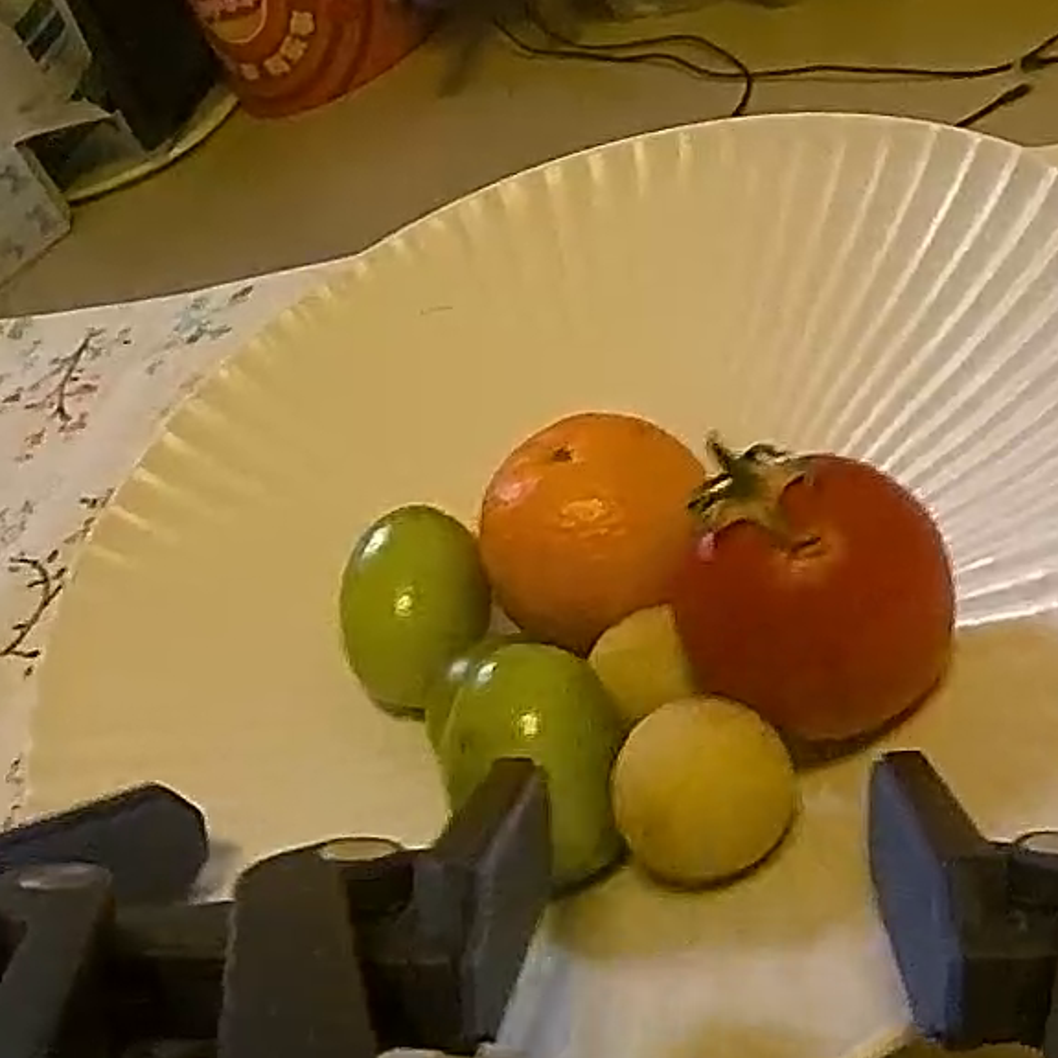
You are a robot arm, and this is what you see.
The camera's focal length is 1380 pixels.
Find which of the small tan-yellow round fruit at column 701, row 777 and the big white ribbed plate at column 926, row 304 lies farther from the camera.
big white ribbed plate
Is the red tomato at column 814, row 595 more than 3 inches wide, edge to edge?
No
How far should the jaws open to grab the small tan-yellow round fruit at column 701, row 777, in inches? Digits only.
1
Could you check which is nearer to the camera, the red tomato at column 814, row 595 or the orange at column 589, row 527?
red tomato
